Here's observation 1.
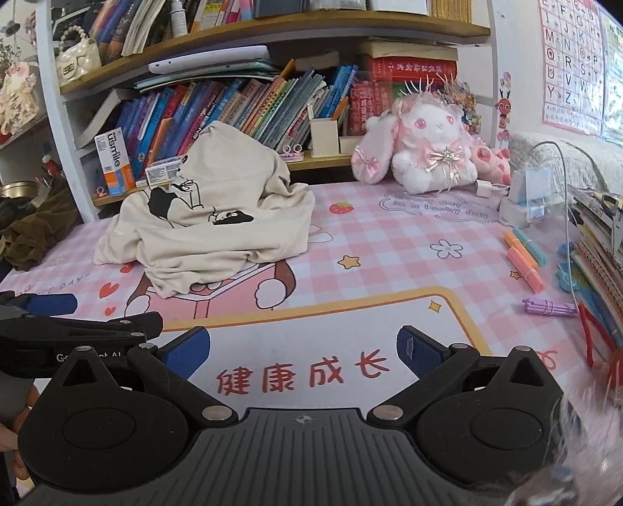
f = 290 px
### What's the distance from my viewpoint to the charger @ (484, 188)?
The depth is 43.3 centimetres.

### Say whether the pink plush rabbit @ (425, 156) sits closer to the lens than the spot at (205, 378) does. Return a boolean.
False

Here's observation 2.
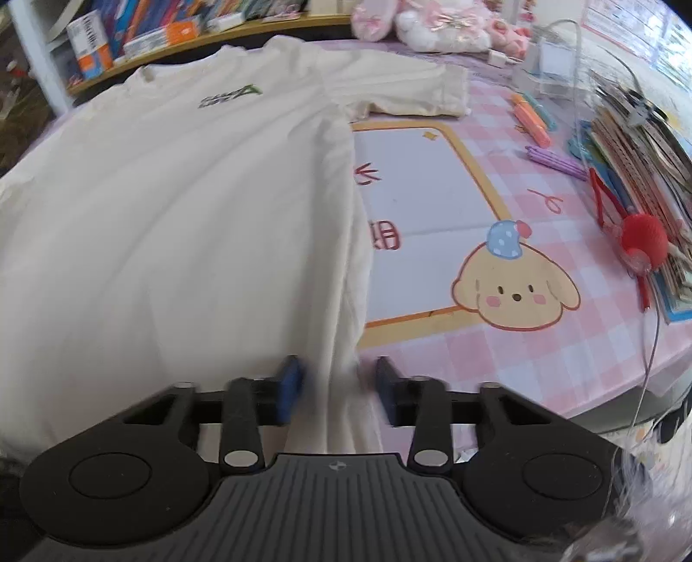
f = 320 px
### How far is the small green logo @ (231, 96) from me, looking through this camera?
It's 31.9 centimetres away.

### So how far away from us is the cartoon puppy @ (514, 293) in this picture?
Approximately 18.9 centimetres.

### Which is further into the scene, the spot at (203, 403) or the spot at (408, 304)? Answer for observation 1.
The spot at (408, 304) sits farther back.

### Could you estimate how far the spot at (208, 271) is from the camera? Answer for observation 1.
Maybe 31.9 centimetres.

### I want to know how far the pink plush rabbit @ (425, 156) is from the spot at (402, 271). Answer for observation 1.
It comes to 23.9 centimetres.

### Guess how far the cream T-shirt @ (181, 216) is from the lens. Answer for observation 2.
22.3 centimetres, roughly.

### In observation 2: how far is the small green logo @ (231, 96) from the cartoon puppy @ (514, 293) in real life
roughly 35.7 centimetres

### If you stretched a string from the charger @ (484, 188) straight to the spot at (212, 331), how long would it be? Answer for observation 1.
48.5 centimetres

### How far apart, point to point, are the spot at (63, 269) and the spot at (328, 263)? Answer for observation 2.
About 22.9 centimetres, straight-line.

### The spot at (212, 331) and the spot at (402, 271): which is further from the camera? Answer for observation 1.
The spot at (402, 271).

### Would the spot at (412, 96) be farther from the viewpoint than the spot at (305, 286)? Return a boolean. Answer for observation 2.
True

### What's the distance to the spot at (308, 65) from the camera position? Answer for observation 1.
I'd estimate 52.9 centimetres.

